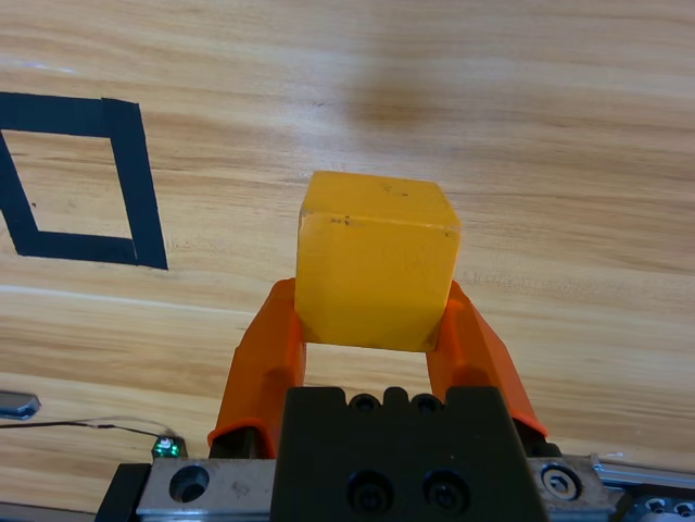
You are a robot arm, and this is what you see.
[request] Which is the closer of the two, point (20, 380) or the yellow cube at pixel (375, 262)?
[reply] Going with the yellow cube at pixel (375, 262).
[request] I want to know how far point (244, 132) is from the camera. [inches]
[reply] Somewhere near 8.7 inches.
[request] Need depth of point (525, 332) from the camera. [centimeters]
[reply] Estimated at 27.6 centimeters.
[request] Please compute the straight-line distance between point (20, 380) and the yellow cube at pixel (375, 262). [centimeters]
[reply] About 37.2 centimeters apart.
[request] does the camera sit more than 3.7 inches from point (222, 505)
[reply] no
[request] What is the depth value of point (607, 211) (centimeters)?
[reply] I'd say 22.7 centimeters.
